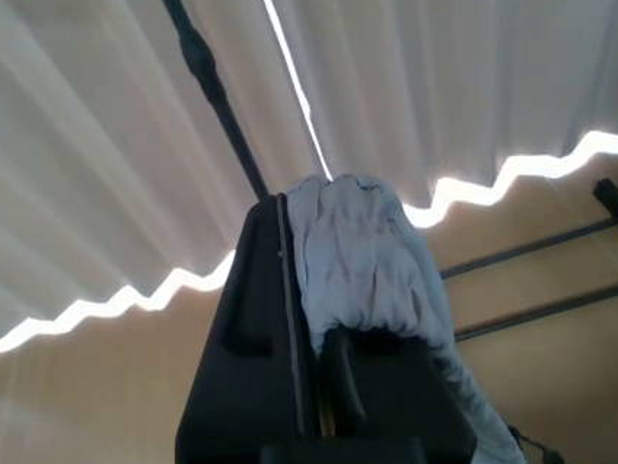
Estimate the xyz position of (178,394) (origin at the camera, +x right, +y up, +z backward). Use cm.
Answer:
(-35.5, -43.9, -127.5)

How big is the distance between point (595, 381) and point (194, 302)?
1006 millimetres

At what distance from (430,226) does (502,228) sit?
0.176 m

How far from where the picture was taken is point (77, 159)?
1.028 m

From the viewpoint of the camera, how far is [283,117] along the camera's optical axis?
104.8cm

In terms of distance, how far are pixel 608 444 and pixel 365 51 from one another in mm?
888

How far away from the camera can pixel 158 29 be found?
2.748 feet

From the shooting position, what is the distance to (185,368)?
130.7 cm

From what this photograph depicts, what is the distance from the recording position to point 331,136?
3.654 ft

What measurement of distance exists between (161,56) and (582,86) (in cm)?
94.4

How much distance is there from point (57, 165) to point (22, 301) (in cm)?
59.4

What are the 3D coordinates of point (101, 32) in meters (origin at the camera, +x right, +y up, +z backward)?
(-0.374, 0.359, -0.827)

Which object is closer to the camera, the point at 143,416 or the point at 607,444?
the point at 607,444

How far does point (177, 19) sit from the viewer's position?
0.540m

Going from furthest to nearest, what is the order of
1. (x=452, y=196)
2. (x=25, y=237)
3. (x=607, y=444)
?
(x=452, y=196)
(x=25, y=237)
(x=607, y=444)

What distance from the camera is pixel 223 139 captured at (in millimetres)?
1058

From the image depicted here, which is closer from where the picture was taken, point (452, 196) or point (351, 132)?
point (351, 132)

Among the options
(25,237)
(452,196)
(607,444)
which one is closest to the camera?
(607,444)

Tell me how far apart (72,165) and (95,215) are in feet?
0.546

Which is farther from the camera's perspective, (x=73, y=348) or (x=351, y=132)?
(x=73, y=348)

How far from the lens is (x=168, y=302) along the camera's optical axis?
145.0 centimetres

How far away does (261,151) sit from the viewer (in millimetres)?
1137

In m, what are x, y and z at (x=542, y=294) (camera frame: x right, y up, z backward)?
(0.536, -0.142, -1.172)
